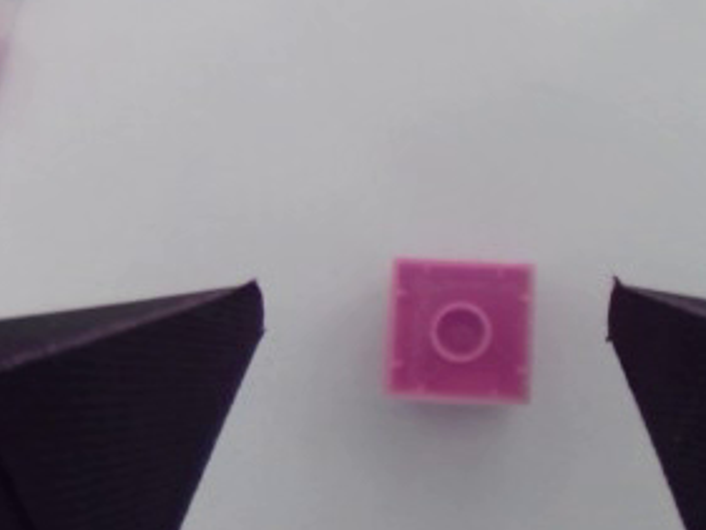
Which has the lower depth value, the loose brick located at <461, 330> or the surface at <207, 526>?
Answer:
It looks like the loose brick located at <461, 330> is nearer.
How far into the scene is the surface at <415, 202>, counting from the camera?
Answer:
Its depth is about 15.0 cm.
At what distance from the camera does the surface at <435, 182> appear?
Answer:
The depth is 15.0 cm.
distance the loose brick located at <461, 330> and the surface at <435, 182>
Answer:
4.4 cm or so.
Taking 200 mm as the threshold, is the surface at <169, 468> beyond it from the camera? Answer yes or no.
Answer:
No
